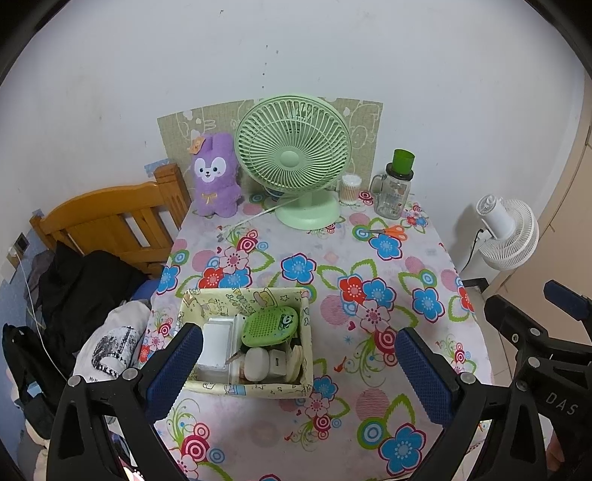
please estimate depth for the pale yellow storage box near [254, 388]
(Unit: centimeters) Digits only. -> 23.7
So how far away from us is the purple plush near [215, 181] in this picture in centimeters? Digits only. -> 54.6
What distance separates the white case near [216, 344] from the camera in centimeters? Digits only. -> 33.4
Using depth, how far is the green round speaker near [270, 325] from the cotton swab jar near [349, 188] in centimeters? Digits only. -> 42.6
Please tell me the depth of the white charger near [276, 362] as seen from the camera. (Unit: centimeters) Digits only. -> 30.1
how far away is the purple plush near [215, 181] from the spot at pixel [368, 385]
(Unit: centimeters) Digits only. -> 55.7
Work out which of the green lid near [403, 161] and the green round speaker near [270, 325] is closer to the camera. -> green round speaker
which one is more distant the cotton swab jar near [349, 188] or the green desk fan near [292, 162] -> cotton swab jar
